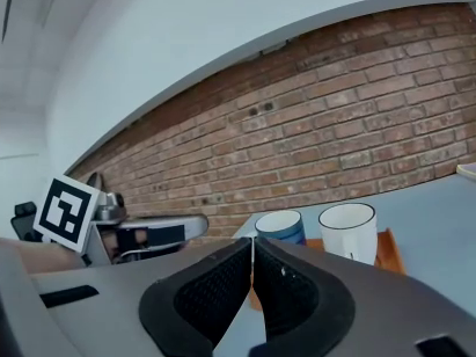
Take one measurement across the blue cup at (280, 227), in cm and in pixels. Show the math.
Physical size ≈ 7.4 cm
Edge pixels: (255, 227), (304, 227)
Apparent size = 304 - 255 = 49 px
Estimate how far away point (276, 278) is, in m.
0.079
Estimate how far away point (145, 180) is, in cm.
108.2
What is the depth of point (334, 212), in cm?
24.1
